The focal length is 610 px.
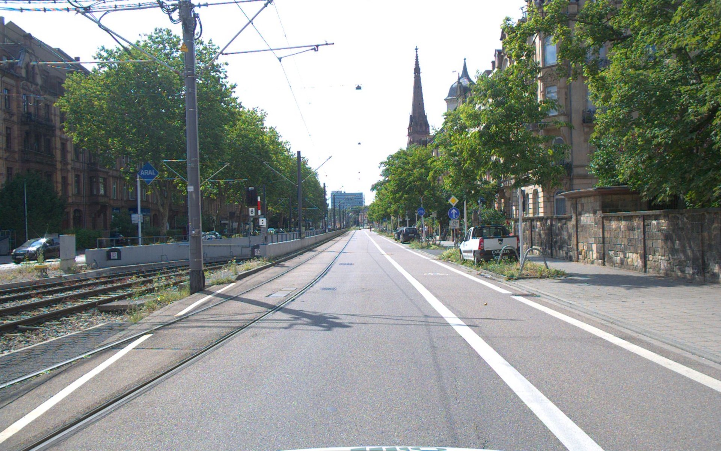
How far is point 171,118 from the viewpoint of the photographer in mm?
56633

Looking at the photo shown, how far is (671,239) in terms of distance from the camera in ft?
54.2

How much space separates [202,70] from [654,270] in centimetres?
1369

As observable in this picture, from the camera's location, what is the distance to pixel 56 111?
64871mm

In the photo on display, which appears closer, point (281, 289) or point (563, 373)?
point (563, 373)

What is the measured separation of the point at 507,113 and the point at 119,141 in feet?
180

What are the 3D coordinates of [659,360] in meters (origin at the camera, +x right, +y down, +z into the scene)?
(3.40, 1.54, 7.03)

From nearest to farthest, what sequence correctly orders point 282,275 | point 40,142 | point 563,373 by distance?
point 563,373 → point 282,275 → point 40,142

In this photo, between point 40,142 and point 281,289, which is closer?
point 281,289

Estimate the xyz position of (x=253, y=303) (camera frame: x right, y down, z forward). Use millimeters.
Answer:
(-2308, 1594, 12432)

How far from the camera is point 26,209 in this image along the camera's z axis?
49009mm

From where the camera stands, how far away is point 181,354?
7372 mm

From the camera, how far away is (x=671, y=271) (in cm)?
1660

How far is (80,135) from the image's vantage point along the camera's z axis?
56.5 m

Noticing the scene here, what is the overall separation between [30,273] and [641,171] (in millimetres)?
22366

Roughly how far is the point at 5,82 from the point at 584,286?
5779 cm

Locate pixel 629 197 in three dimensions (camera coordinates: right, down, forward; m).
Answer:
(9.14, -0.80, 21.04)

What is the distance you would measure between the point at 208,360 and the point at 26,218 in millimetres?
49195

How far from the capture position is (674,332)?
870 centimetres

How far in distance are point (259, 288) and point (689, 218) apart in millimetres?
11271

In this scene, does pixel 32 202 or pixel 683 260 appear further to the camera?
pixel 32 202

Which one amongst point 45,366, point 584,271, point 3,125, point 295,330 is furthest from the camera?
point 3,125

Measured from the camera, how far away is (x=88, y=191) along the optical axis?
71.9 meters
